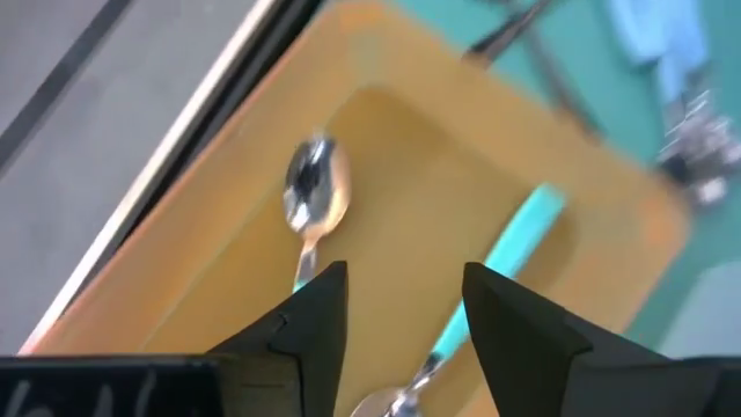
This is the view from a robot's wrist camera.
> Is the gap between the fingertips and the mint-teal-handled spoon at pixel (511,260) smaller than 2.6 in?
No.
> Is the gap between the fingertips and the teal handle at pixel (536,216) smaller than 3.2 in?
No.
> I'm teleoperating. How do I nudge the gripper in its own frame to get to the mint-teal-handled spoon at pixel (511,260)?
2.6 in to the right, 1.6 in down, 3.5 in forward.
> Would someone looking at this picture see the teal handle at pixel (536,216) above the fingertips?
Yes.
